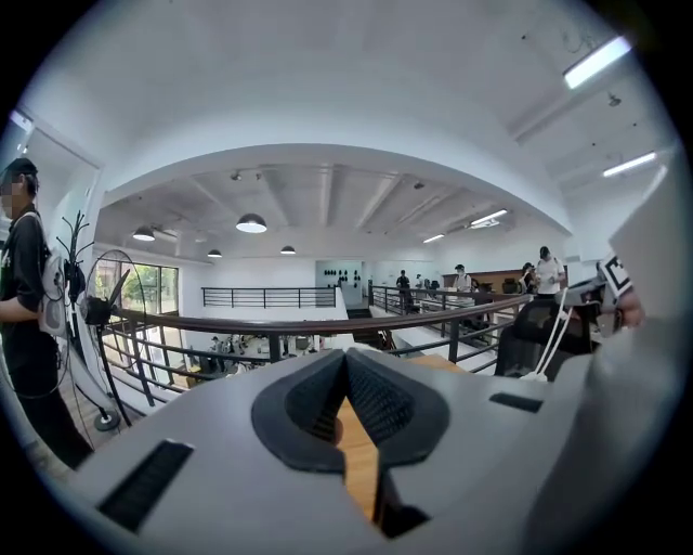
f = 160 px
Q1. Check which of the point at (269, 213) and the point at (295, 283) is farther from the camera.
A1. point at (295, 283)

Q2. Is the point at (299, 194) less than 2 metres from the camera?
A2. No

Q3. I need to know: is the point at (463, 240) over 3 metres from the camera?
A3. Yes

